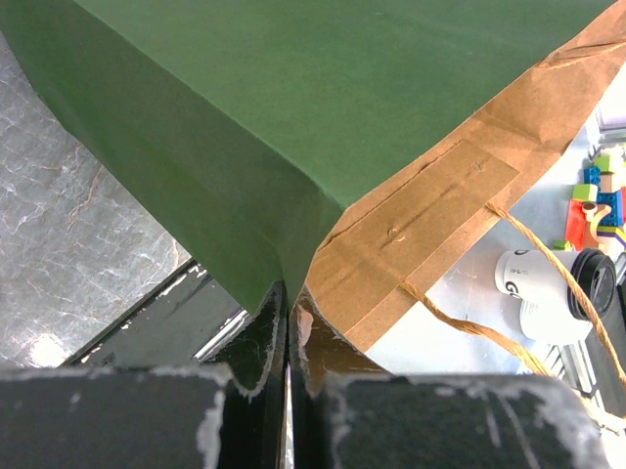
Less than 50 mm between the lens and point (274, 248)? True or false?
False.
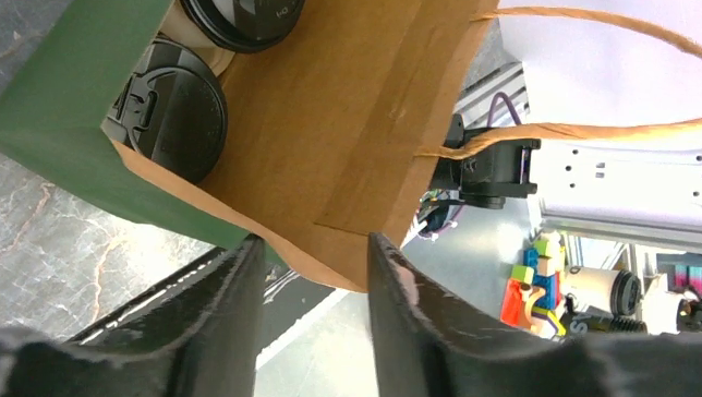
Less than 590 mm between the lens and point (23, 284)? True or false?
True.
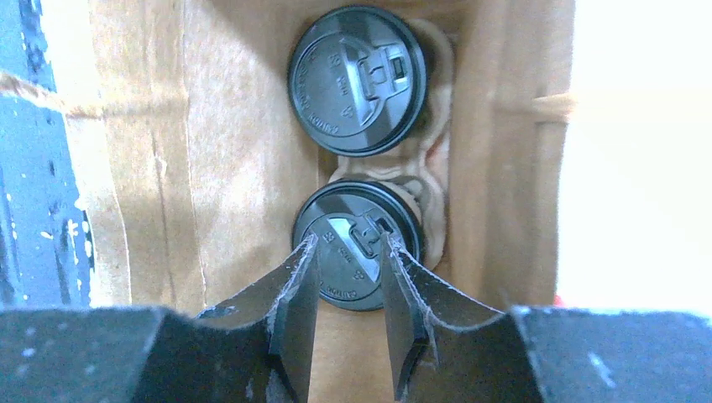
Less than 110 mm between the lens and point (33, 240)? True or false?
False.
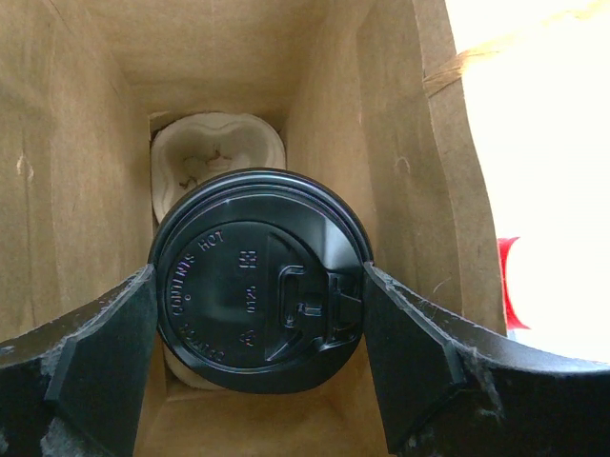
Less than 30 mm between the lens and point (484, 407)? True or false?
False.
